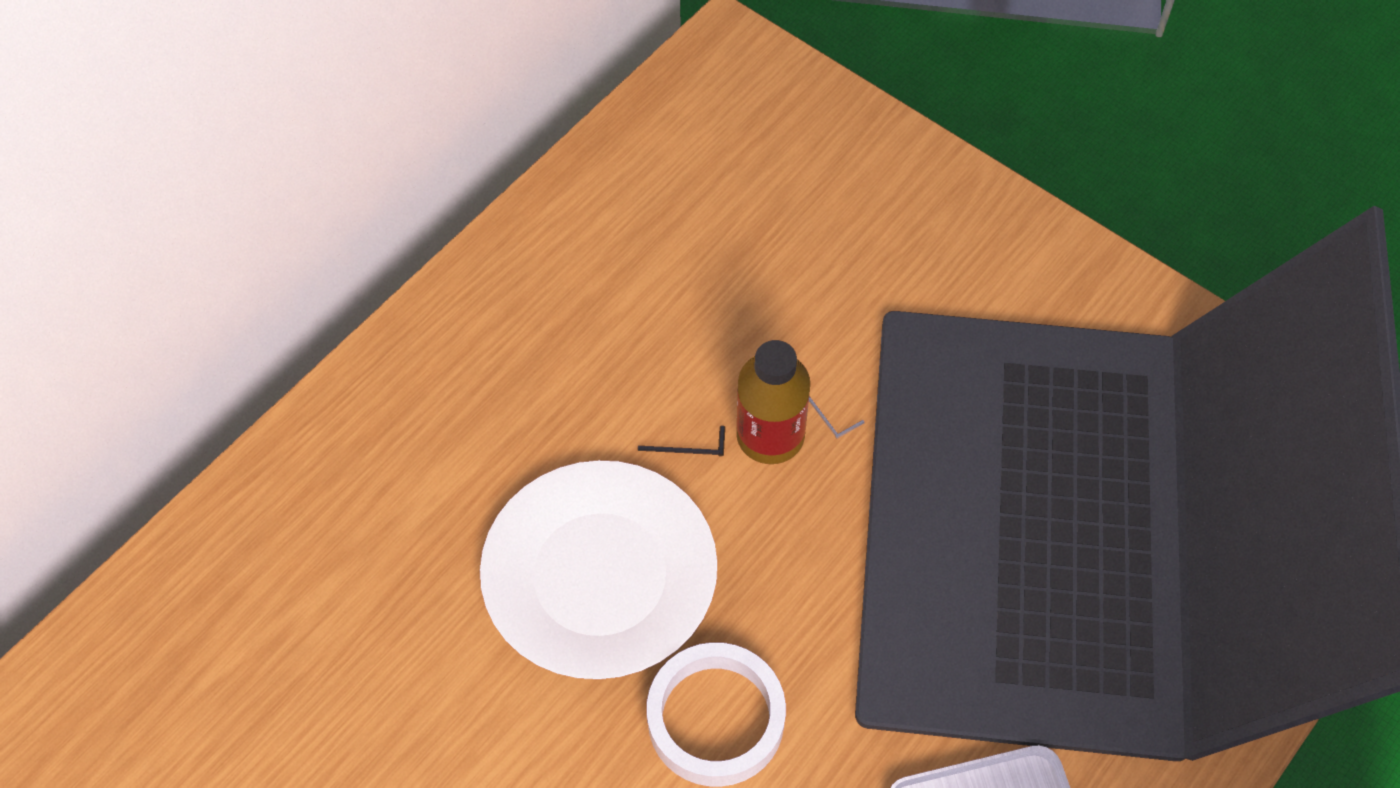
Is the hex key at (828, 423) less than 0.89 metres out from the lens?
No
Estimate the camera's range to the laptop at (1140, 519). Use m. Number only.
1.27
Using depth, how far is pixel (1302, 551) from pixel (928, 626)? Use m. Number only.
0.26
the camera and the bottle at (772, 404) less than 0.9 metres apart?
No
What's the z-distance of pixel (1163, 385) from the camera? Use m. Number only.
1.33
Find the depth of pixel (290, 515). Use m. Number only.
1.29
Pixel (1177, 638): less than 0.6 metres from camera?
No
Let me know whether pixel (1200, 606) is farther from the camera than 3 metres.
No
